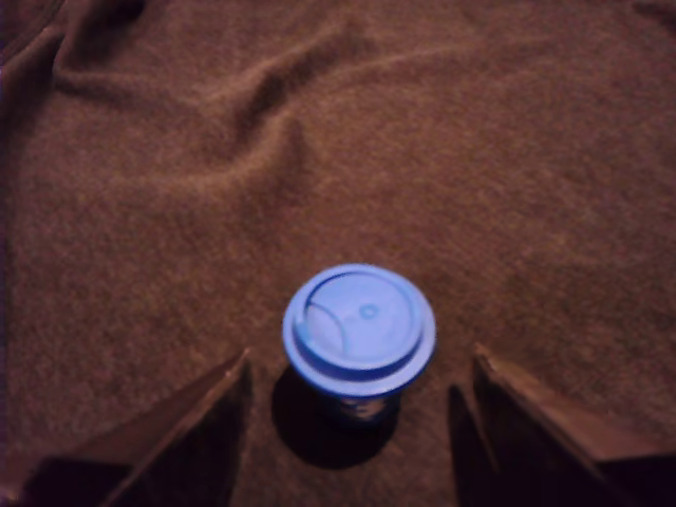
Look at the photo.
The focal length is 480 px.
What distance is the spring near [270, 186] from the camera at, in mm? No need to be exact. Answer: I don't see the spring anywhere in the frame.
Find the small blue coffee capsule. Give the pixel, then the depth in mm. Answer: [359, 333], 108 mm
